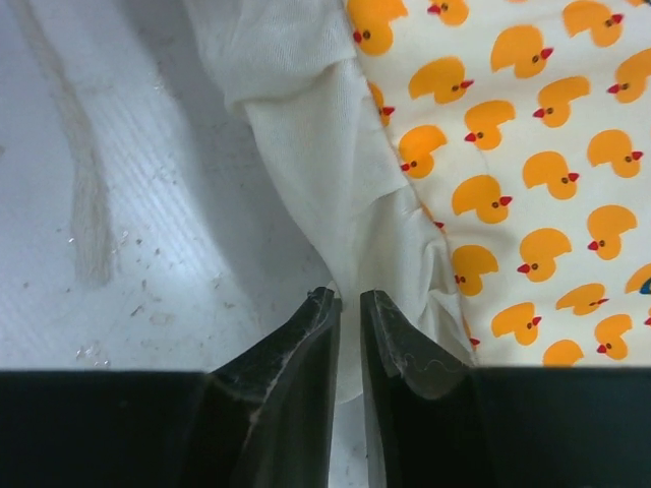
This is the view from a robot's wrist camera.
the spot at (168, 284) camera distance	0.219m
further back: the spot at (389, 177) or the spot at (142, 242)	the spot at (142, 242)
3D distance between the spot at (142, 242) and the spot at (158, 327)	0.041m
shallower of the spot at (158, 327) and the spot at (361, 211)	the spot at (361, 211)
